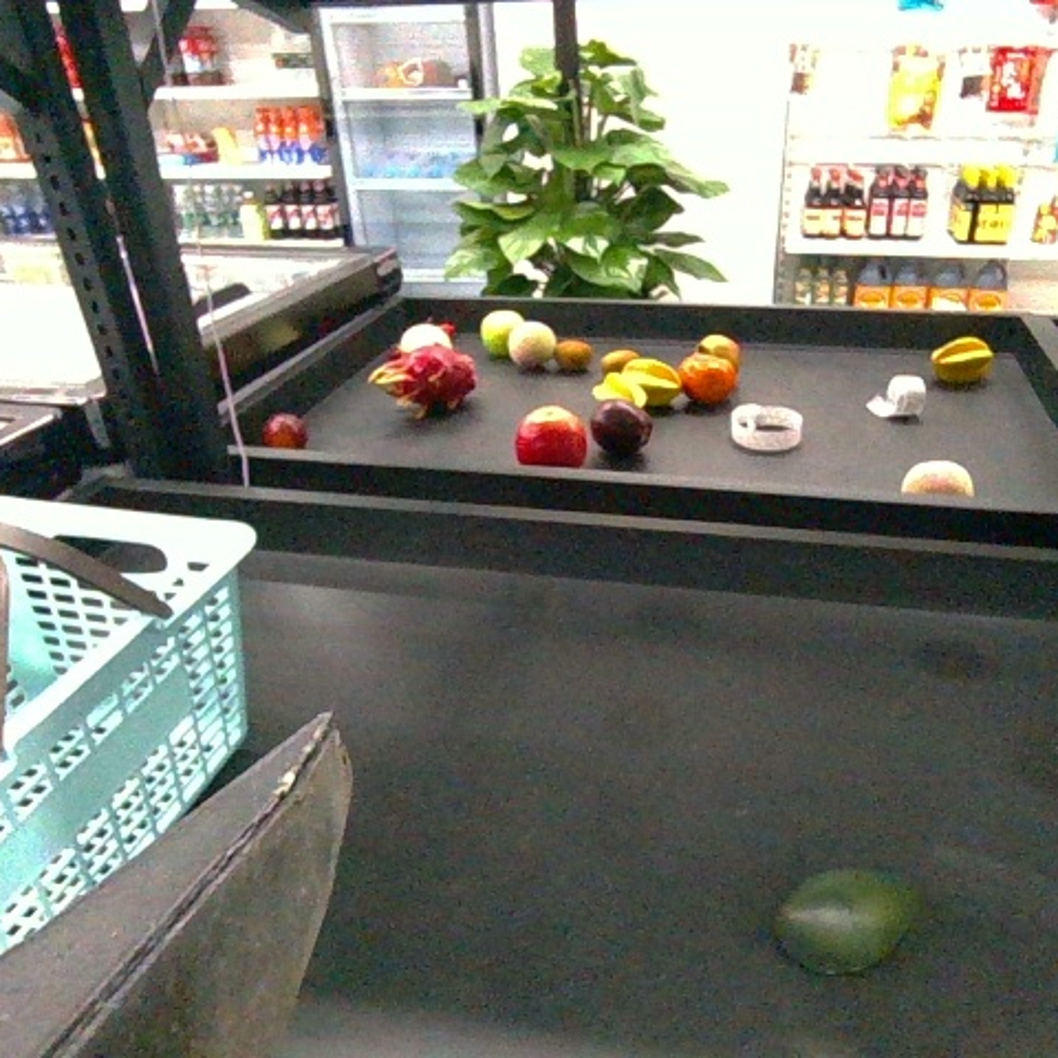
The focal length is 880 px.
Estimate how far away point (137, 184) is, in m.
0.877
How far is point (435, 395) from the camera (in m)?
1.310
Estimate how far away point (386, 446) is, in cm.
121.6
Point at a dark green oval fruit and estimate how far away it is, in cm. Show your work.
Pixel: (847, 918)
Endpoints: (804, 969), (880, 874)
Size in the image = √((880 - 804)² + (969 - 874)²) = 122 px
Physical size ≈ 7.5 cm
Depth = focal length × physical size / size in the image = 880 × 7.5 / 122 = 54.1 cm
